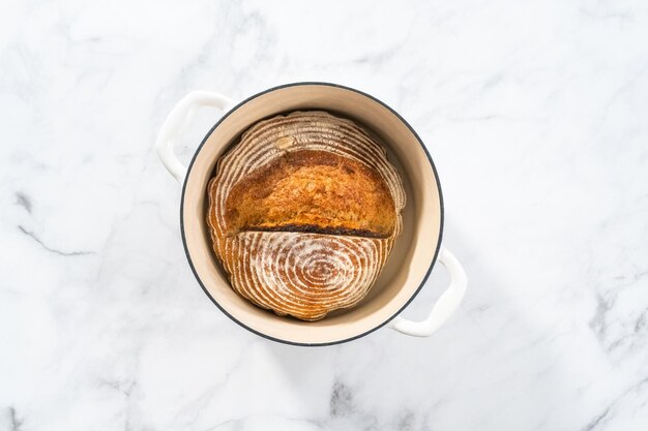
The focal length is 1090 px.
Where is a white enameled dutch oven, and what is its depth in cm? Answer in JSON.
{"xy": [402, 256], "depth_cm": 114.5}
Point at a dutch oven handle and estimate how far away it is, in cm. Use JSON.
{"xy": [181, 123], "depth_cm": 107.2}
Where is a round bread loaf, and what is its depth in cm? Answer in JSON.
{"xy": [304, 213], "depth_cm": 106.2}
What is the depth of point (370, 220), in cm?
108.2
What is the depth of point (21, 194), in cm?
121.9
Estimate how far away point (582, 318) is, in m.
1.262
